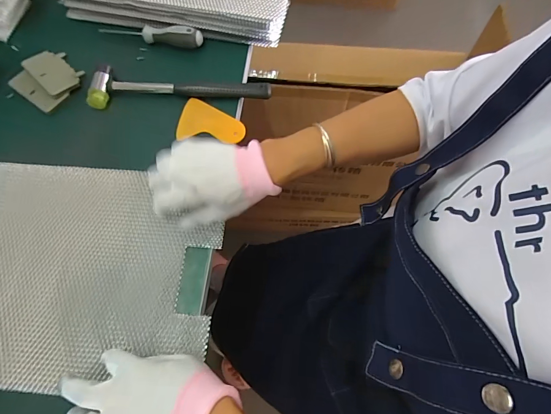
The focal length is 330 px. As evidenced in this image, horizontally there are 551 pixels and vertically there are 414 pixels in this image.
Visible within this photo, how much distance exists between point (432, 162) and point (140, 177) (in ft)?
1.08

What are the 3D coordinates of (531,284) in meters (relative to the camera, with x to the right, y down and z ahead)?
(0.144, 0.043, 0.184)

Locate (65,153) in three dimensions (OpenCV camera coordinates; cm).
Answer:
(-29.9, -7.5, 46.6)

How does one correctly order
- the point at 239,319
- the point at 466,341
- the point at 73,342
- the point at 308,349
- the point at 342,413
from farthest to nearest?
the point at 239,319, the point at 308,349, the point at 342,413, the point at 73,342, the point at 466,341

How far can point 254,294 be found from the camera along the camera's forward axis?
566 mm

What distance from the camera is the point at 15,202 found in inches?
16.03

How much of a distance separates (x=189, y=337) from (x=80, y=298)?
13.4 centimetres

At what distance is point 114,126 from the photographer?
1.543 feet

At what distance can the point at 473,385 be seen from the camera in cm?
18.7

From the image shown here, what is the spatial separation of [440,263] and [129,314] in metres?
0.32

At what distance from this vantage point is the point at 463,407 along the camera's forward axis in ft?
0.62

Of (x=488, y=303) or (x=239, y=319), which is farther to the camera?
(x=239, y=319)

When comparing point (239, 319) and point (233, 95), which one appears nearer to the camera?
point (233, 95)

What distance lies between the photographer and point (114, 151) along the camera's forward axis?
1.577 feet

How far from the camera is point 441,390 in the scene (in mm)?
201

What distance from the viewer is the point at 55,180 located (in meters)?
0.41

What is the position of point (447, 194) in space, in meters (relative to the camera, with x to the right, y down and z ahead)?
(0.139, -0.010, 0.264)

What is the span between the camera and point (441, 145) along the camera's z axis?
0.29 metres

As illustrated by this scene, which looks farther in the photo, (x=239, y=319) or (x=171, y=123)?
(x=239, y=319)

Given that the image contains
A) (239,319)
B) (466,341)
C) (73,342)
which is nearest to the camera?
(466,341)

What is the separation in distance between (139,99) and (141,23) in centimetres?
12.8

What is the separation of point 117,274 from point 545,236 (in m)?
0.39

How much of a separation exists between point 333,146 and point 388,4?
154.9 centimetres
